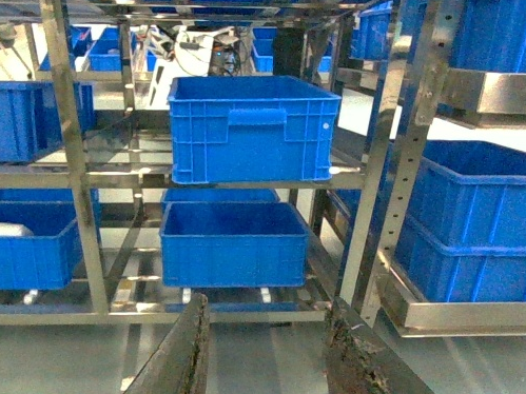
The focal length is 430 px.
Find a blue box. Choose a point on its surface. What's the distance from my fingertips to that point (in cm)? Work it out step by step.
Where the fingertips would meet: at (260, 314), depth ≈ 10.1 cm
Blue box: at (240, 127), depth ≈ 78.7 cm
Forward = object depth − fingertip depth = 78.7 − 10.1 = 68.6 cm
Right of the fingertips ≈ 2.5 cm
Down from the fingertips ≈ -19.2 cm
Straight-line distance = √(forward² + right² + down²) = √(68.6² + 2.5² + (-19.2)²) = 71.3 cm
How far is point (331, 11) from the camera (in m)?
1.11
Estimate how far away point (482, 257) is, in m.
1.01
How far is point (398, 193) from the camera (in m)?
1.02
